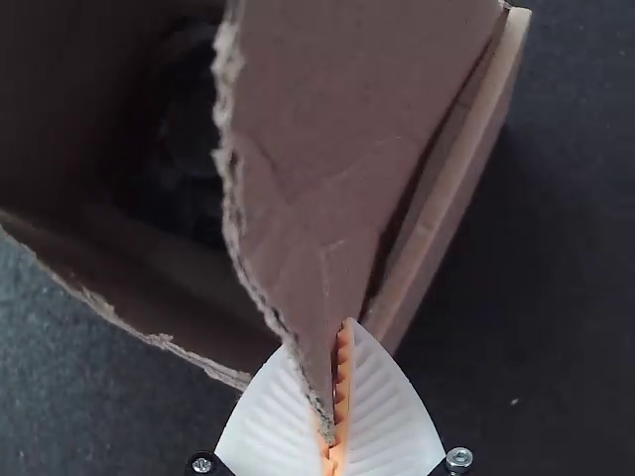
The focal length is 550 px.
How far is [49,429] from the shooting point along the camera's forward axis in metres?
0.238

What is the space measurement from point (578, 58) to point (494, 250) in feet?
0.336

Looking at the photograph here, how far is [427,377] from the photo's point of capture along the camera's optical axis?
0.674ft

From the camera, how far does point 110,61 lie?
0.216 metres

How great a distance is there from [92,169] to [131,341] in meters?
0.085

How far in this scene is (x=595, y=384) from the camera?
189 millimetres

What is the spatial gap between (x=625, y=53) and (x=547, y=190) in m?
0.089

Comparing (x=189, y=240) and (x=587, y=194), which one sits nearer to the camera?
(x=587, y=194)

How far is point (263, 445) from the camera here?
10.7 cm

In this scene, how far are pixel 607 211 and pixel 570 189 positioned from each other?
20 mm

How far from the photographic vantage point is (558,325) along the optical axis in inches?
7.77

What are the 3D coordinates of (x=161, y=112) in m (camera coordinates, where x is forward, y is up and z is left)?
(0.239, 0.064, 0.077)

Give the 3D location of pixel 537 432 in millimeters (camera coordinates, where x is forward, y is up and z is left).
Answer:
(192, -73, -85)

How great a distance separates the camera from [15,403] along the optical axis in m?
0.245

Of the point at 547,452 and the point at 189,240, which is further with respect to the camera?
the point at 189,240

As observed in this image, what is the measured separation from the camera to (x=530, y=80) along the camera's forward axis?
0.215m

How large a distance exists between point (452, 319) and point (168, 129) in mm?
150

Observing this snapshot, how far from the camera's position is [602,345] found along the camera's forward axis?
7.53 inches

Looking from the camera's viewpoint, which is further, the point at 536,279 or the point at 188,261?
the point at 188,261

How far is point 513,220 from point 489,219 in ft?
0.033

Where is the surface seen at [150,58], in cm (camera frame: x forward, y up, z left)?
(23.5, 9.2, 8.4)
